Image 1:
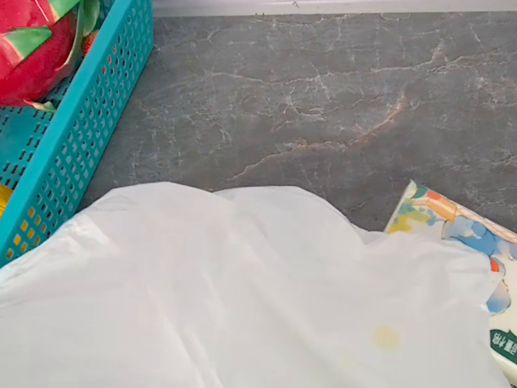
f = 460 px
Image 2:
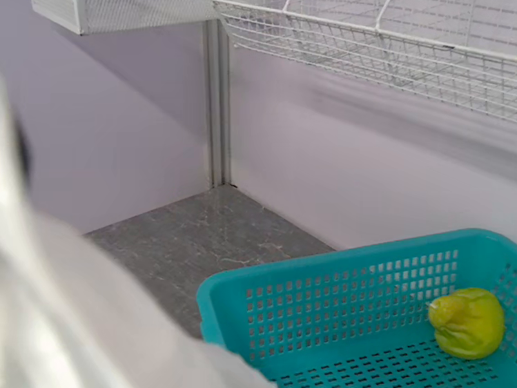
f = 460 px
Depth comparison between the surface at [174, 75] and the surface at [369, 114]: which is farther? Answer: surface at [174, 75]
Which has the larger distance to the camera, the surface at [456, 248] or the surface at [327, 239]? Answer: surface at [327, 239]
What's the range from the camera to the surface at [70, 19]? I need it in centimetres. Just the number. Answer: 52.9
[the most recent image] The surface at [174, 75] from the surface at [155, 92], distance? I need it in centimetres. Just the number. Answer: 4.2
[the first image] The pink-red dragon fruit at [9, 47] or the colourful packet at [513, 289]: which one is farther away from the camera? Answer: pink-red dragon fruit
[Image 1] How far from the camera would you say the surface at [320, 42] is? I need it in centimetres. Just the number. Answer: 48.8
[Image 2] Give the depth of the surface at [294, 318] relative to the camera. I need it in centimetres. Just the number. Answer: 48.0
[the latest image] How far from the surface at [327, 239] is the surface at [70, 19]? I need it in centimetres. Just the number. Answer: 44.6
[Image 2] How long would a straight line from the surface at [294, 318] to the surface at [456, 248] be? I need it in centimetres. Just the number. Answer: 19.9
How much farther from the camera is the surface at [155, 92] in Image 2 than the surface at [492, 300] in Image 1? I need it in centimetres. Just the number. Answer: 49.1
